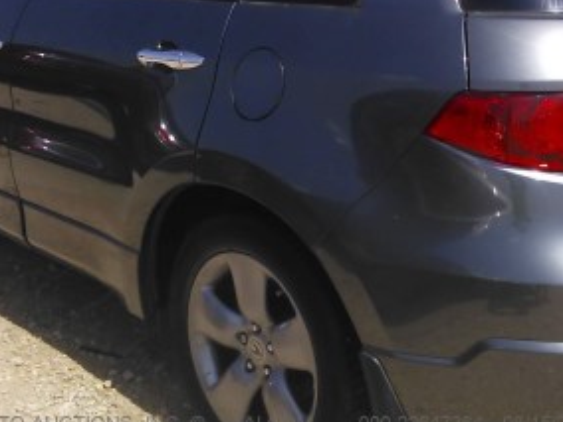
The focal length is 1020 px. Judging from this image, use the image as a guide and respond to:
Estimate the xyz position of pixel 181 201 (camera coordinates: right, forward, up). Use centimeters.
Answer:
(-29, 297, 3)

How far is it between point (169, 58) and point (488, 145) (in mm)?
1058

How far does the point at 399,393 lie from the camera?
7.90 ft

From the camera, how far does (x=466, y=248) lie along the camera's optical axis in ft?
7.14

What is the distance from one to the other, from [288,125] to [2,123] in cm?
158

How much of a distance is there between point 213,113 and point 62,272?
83.5 inches

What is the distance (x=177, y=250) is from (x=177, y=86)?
55 cm

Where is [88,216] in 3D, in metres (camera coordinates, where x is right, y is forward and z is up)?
(-0.62, 3.35, -0.02)

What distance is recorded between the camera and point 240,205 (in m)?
2.77

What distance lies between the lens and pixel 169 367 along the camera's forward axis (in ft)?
12.1

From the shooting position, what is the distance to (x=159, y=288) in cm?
320

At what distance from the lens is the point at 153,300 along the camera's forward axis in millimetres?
3204

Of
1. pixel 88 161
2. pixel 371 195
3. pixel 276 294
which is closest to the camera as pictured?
pixel 371 195

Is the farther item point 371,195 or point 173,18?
point 173,18

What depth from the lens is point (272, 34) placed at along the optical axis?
258 centimetres

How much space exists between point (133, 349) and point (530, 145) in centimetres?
212

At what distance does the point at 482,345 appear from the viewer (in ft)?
7.30

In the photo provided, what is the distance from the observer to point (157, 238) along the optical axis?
3087 millimetres

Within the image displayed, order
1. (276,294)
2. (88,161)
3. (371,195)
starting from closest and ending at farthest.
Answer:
(371,195), (276,294), (88,161)

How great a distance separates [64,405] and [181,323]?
67cm

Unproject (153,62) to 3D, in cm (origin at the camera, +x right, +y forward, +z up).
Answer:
(-36, 289, 42)

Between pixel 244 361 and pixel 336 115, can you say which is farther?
pixel 244 361

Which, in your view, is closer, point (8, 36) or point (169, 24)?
point (169, 24)
